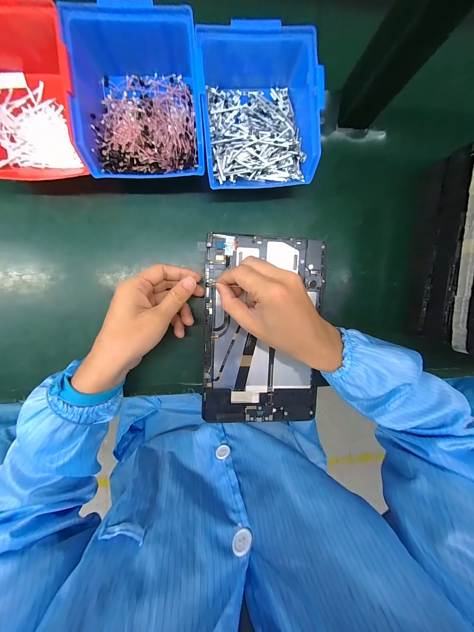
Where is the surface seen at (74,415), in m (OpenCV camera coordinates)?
(-0.166, 0.102, 0.226)

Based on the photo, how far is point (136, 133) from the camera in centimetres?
24.0

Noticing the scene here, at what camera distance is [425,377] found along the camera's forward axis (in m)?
0.259

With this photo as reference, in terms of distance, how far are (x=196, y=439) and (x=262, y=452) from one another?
0.334ft

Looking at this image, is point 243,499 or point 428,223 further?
point 428,223

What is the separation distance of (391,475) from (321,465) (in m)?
0.200

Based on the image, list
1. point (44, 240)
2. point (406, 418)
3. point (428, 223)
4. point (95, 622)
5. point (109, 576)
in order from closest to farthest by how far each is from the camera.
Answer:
point (95, 622)
point (109, 576)
point (406, 418)
point (44, 240)
point (428, 223)

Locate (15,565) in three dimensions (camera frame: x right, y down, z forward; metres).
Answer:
(-0.202, 0.228, 0.203)

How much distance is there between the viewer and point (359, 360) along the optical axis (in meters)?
0.236

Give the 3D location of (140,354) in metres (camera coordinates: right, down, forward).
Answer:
(-0.099, 0.039, 0.227)

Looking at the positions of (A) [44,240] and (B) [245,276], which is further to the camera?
(A) [44,240]

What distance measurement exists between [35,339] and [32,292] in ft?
0.199

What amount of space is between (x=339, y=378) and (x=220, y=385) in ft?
0.470

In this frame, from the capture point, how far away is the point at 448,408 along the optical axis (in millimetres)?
246

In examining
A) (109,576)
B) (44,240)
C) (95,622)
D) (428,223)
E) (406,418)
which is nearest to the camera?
(95,622)

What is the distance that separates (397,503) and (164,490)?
26.0 cm

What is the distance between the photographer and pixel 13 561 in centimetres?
20.5

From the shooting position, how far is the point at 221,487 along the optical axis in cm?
26.7

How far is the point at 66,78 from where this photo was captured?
0.656 ft

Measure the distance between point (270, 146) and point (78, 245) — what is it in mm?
266

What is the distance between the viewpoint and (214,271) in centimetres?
27.5

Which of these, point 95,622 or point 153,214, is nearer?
point 95,622

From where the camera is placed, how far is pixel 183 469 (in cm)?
30.7
